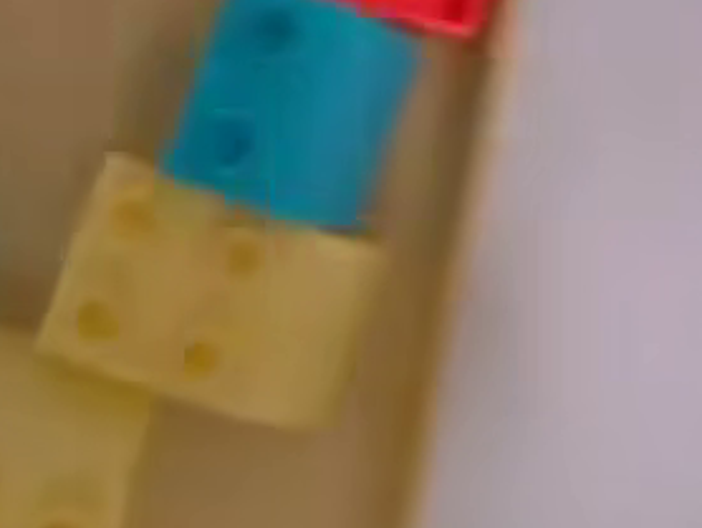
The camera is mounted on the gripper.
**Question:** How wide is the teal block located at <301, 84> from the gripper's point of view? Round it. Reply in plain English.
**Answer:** About 3 cm across.

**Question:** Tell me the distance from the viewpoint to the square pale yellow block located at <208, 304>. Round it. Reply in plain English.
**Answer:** It's 15 cm away.

